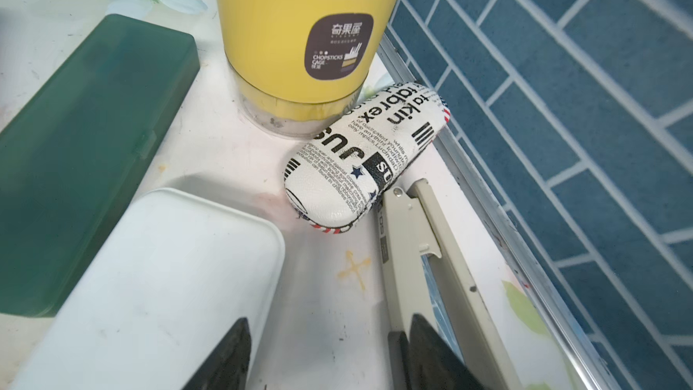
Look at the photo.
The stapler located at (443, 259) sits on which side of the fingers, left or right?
right
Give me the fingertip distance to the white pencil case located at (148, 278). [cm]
9.4cm
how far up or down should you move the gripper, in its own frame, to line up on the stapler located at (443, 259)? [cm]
3.0cm down
